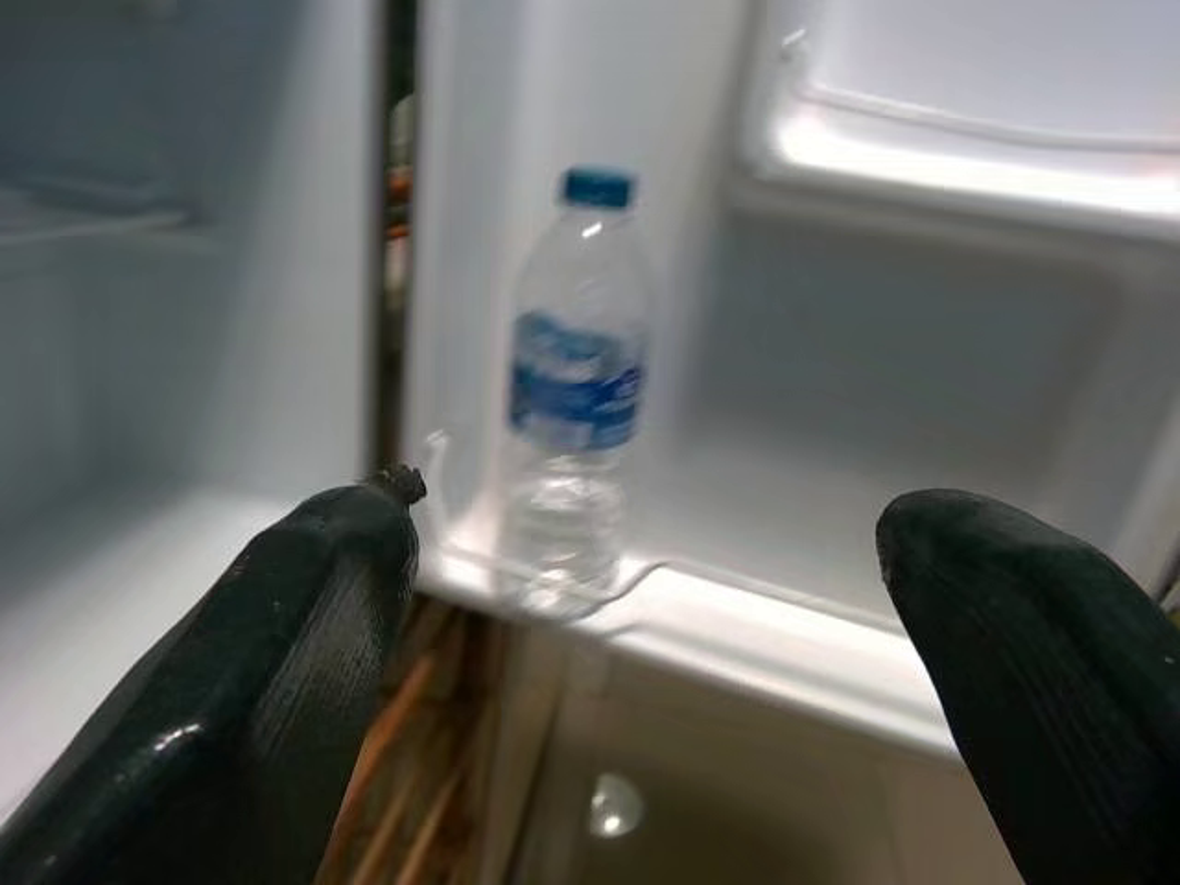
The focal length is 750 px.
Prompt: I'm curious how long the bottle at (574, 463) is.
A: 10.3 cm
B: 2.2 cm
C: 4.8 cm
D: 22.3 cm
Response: D: 22.3 cm

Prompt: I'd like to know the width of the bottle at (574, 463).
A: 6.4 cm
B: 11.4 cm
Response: A: 6.4 cm

